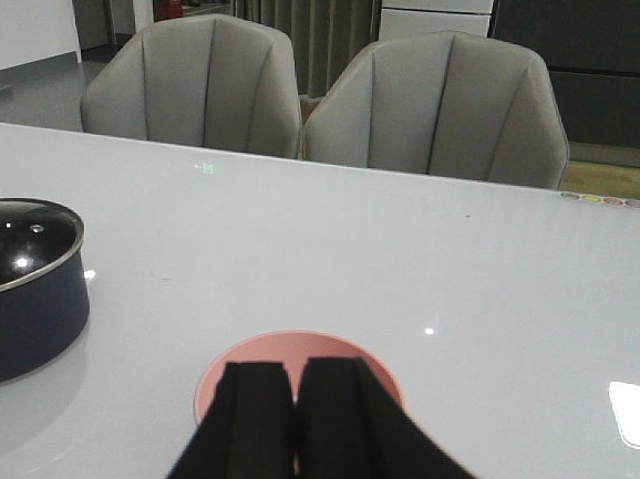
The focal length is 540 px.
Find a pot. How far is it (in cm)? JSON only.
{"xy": [9, 284], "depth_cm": 39.7}
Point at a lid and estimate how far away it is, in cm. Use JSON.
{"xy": [28, 237], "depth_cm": 44.8}
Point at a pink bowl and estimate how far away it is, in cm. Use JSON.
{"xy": [289, 347], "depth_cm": 40.7}
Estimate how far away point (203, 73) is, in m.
1.203
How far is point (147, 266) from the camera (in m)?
0.595
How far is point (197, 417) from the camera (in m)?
0.331
